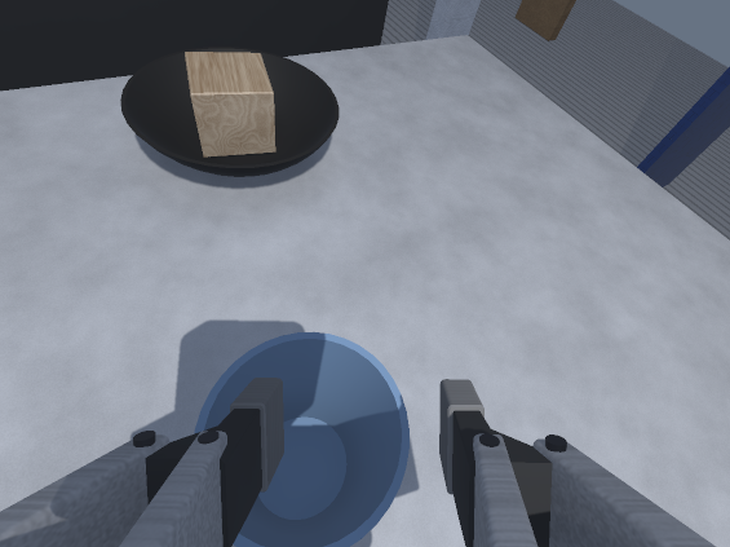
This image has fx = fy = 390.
Question: find the forward offset of the spot at pixel column 500, row 329 from the fingertips along the tool axis
Use a full sentence.
Answer: Projected onto the approach axis, the distance from the fingertips to the spot at pixel column 500, row 329 comes to 0.151 metres.

Question: Align with the bowl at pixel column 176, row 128: left or right? Use a full sentence.
Answer: To line up with the bowl, the gripper must shift left.

Question: If the end effector travels 0.4 metres straight along where it's pointed, does it stop short of the bowl? Reply YES or NO.
Answer: NO.

Question: How far should you strafe to line up with the block? Use a full sentence.
Answer: In the left-right direction, the block is displaced from the claw by 0.107 metres to the left.

Question: how much do i slide the jaws over and up or down so they're lined up on the cup
Use a full sentence.
Answer: Along its own axes, the gripper should go toward the cup by 0.027 metres to the left and 0.055 metres down.

